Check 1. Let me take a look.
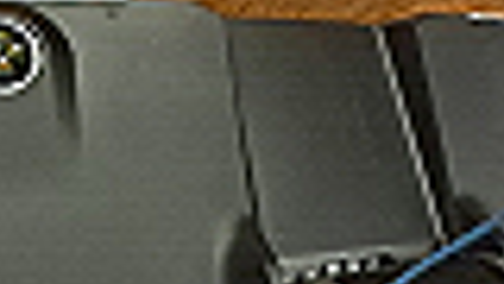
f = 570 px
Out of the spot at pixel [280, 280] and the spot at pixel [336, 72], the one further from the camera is the spot at pixel [336, 72].
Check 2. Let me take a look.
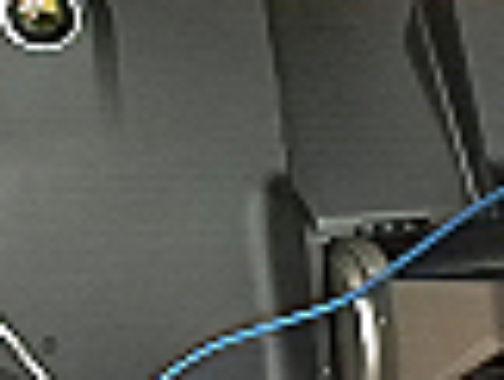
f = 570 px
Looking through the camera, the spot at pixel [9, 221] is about 15.3 inches away.
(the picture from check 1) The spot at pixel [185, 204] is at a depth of 16.6 inches.
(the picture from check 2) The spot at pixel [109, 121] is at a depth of 16.4 inches.
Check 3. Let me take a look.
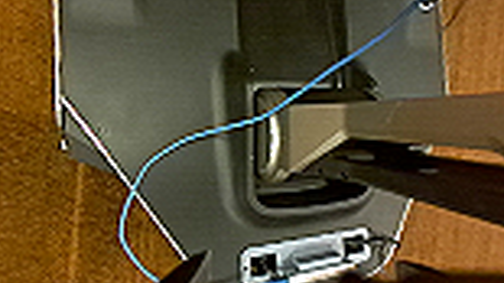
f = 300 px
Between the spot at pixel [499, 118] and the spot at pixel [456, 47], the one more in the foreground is the spot at pixel [499, 118].
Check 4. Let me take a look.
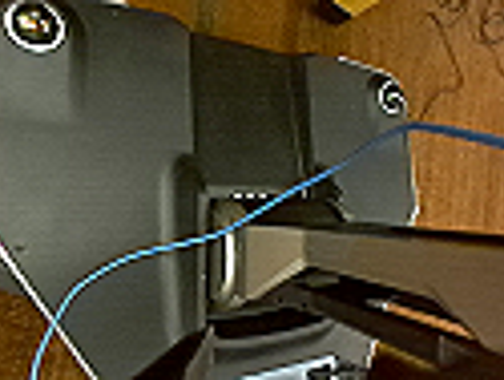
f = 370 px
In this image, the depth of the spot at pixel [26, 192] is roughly 14.6 inches.
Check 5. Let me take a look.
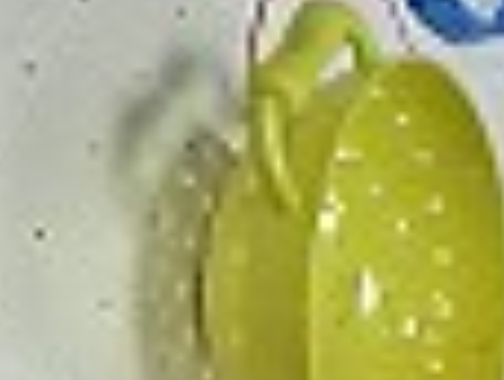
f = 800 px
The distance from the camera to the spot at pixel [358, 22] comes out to 7.5 inches.
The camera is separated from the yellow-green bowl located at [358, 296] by 10.1 inches.
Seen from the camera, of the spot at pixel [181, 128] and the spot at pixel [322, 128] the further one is the spot at pixel [181, 128].
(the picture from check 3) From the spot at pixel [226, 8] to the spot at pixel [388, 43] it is 11.6 inches.
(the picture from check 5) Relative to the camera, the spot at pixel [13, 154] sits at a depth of 6.8 inches.
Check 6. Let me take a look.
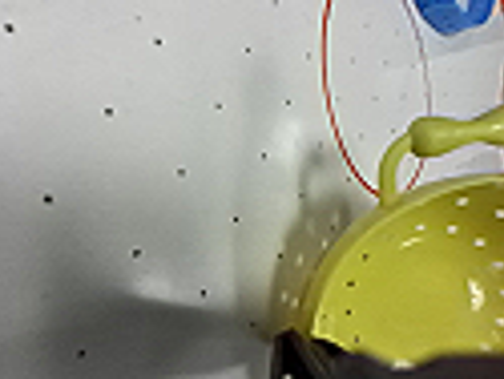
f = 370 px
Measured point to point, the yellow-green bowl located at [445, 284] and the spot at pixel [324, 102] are 4.1 inches apart.
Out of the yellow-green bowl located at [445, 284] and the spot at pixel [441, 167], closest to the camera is the yellow-green bowl located at [445, 284].
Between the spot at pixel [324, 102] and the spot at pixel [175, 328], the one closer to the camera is the spot at pixel [175, 328].
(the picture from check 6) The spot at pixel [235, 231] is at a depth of 4.9 inches.
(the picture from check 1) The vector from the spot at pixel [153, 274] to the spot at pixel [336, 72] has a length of 10.6 inches.
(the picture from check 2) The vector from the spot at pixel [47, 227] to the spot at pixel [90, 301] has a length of 2.3 inches.
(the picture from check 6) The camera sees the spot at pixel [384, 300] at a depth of 6.8 inches.
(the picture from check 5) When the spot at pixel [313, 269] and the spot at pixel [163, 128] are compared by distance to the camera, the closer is the spot at pixel [313, 269].
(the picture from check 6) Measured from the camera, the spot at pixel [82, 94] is 3.5 inches away.
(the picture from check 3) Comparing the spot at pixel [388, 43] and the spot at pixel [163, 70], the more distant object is the spot at pixel [388, 43].
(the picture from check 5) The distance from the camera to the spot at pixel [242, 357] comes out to 6.9 inches.
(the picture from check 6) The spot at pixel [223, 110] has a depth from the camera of 4.8 inches.
